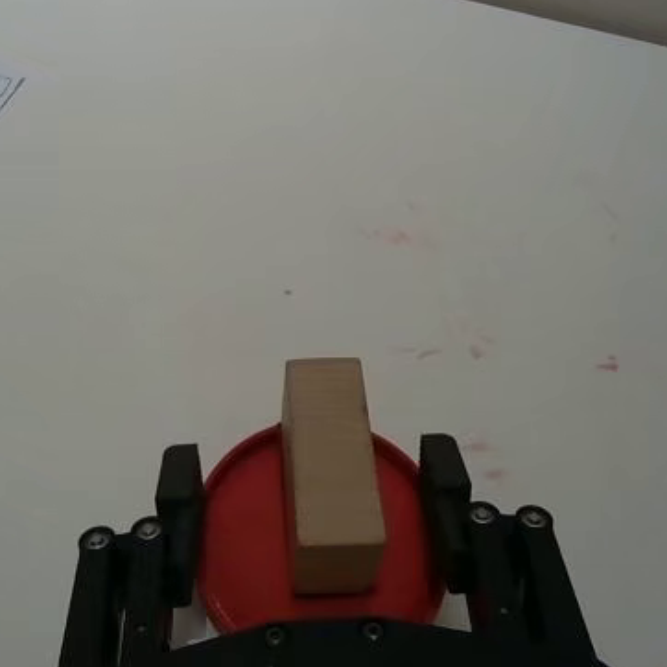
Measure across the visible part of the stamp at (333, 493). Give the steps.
Real size ≈ 5.2 cm
Endpoints: (323, 357), (342, 594)
Apparent size = sqrt((342 - 323)^2 + (594 - 357)^2) = 238 px
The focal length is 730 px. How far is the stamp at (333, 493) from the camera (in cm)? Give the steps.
Distance from the camera = focal length * real size / apparent size = 730 * 5.2 / 238 = 15.9 cm
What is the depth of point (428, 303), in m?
0.250
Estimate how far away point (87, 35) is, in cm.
33.1
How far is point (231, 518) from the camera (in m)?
0.168
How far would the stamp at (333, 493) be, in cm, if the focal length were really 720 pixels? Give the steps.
Distance from the camera = focal length * real size / apparent size = 720 * 5.2 / 238 = 15.7 cm
